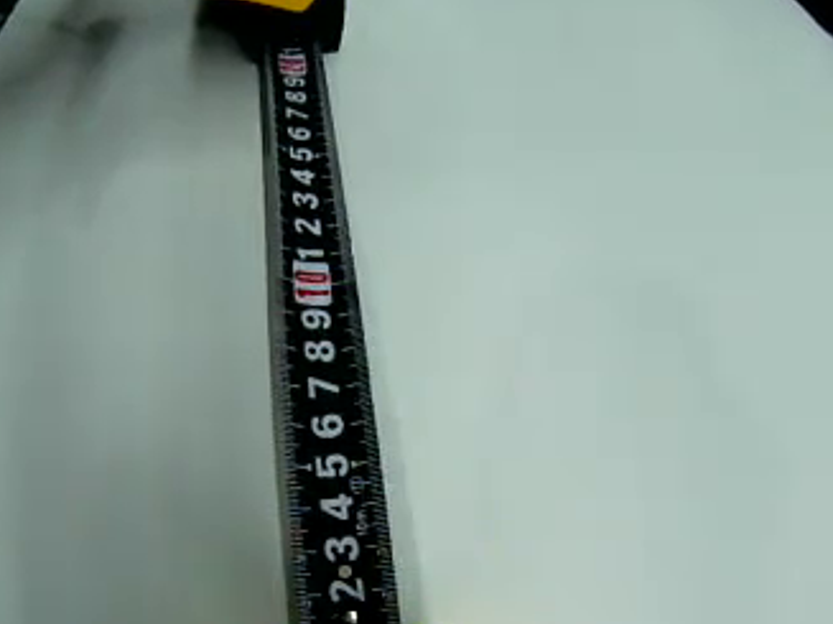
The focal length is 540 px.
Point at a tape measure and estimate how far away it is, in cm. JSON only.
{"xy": [332, 482], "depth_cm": 12.1}
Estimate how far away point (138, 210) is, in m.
0.174
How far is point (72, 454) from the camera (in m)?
0.147
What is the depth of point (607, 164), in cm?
16.9
